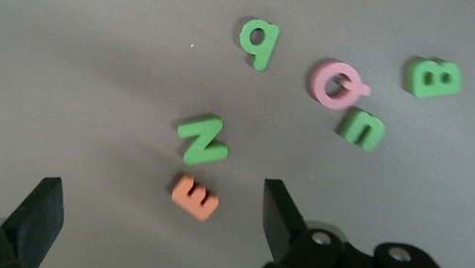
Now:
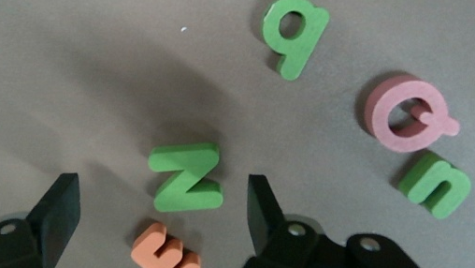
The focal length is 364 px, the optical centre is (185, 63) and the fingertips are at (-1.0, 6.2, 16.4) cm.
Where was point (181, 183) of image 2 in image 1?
[199, 144]
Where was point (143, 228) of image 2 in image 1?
[178, 178]
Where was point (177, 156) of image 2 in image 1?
[195, 126]
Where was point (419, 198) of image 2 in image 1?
[353, 138]
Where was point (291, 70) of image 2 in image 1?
[260, 64]
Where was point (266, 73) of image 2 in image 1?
[246, 67]
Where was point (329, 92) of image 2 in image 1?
[286, 75]
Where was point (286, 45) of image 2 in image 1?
[255, 49]
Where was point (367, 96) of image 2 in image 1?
[310, 76]
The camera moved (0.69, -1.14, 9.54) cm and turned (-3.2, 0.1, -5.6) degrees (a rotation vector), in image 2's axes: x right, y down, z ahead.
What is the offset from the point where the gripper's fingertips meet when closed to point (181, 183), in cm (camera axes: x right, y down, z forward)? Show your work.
Match in image 1: (199, 144)
Lens distortion: small
Without the rotation = (199, 144) rotated by (3.2, -0.1, 5.6) degrees = (191, 124)
Parallax in y = 124 - 183 = -59 px
Pixels from centre = 124 - 63 = 61 px
Depth = (focal length * move down - pixels from centre * move ahead) / parallax = (364 * (-1.14) - 61 * 9.54) / (-59) = (-414.96 - 581.94) / (-59) = -996.9 / (-59) = 16.9 cm
Right of the camera = (x - centre x) * depth / focal length = (181 - 185) * 16.9 / 364 = -0.2 cm
Down from the camera = (y - centre y) * depth / focal length = (183 - 63) * 16.9 / 364 = 5.6 cm
From the fingertips = (right, down, depth) - fingertips = (-0.2, 5.6, 16.9) - (-1.0, 6.2, 16.4) = (0.8, -0.6, 0.5) cm
Is that point where the fingertips would close? maybe
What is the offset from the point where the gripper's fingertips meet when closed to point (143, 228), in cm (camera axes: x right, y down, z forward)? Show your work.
Match in image 1: (178, 178)
Lens distortion: small
Without the rotation = (178, 178) rotated by (3.2, -0.1, 5.6) degrees = (167, 155)
Parallax in y = 155 - 228 = -73 px
Pixels from centre = 155 - 63 = 92 px
Depth = (focal length * move down - pixels from centre * move ahead) / parallax = (364 * (-1.14) - 92 * 9.54) / (-73) = (-414.96 - 877.68) / (-73) = -1292.64 / (-73) = 17.7 cm
Right of the camera = (x - centre x) * depth / focal length = (143 - 185) * 17.7 / 364 = -2.0 cm
Down from the camera = (y - centre y) * depth / focal length = (228 - 63) * 17.7 / 364 = 8.0 cm
From the fingertips = (right, down, depth) - fingertips = (-2.0, 8.0, 17.7) - (-1.0, 6.2, 16.4) = (-1.0, 1.8, 1.3) cm
Is that point where the fingertips would close? no
